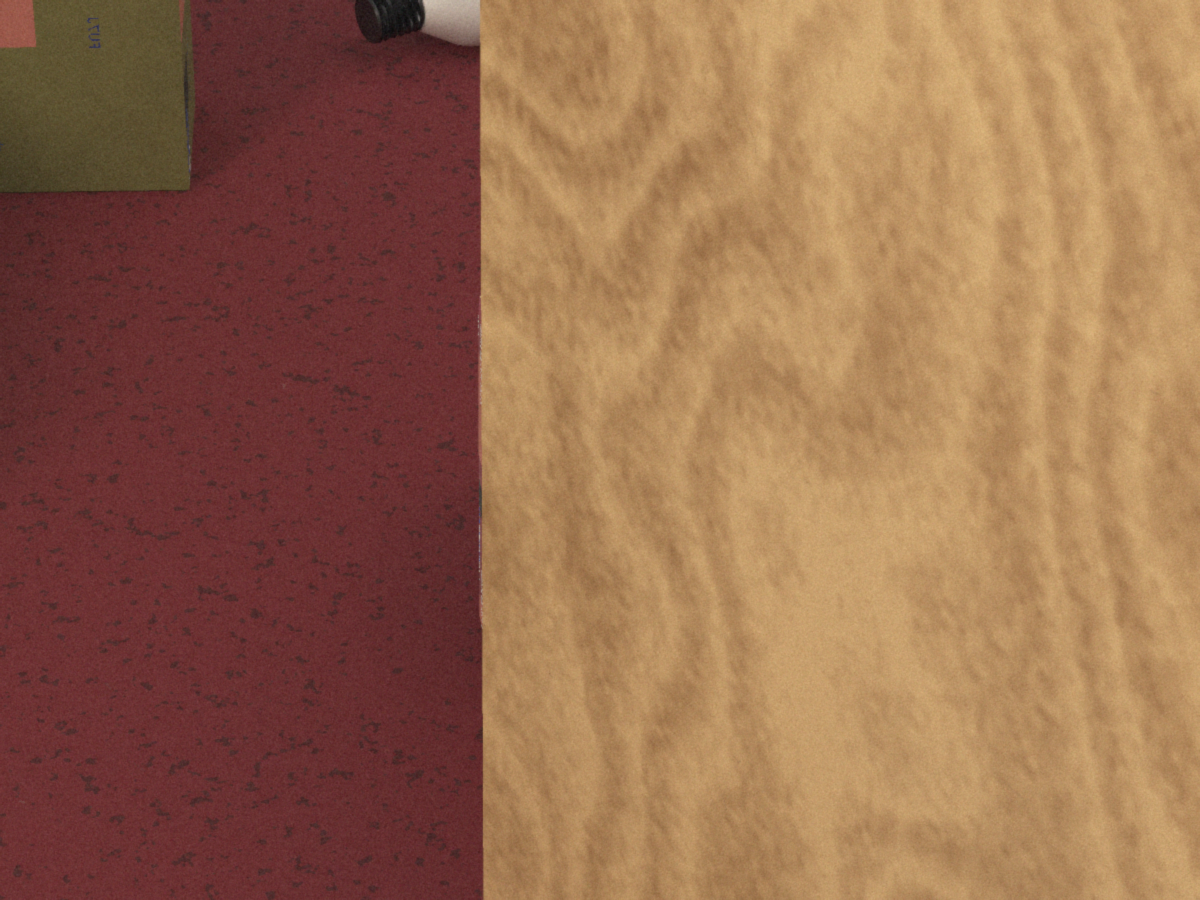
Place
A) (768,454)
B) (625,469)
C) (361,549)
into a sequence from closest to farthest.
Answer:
(768,454) → (625,469) → (361,549)

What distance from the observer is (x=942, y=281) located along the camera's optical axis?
477mm

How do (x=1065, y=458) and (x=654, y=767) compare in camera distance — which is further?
(x=654, y=767)

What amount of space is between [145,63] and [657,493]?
1.073 feet

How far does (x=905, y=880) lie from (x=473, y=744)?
208 mm

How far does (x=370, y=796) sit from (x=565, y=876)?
0.101 metres

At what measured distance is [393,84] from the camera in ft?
2.989

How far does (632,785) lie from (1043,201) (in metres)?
0.167

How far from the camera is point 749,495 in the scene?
0.535 metres

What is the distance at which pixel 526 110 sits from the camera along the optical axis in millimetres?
553

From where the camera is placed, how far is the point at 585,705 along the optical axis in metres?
0.599

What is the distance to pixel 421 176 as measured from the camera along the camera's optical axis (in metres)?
0.881

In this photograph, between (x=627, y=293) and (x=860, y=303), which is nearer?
(x=860, y=303)

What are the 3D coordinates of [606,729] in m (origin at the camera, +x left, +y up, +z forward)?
(-0.001, -0.041, 0.595)

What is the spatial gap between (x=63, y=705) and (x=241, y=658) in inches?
1.36

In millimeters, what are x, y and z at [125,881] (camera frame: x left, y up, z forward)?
(83, -75, 701)

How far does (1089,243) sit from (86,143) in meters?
0.451

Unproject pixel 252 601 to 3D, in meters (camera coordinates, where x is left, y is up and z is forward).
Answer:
(0.066, -0.029, 0.763)

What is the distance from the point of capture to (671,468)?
0.551m

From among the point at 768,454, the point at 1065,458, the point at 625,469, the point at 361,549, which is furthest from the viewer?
the point at 361,549

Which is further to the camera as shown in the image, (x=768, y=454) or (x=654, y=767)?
(x=654, y=767)

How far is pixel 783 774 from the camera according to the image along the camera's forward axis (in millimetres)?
552

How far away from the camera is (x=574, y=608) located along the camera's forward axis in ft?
1.940
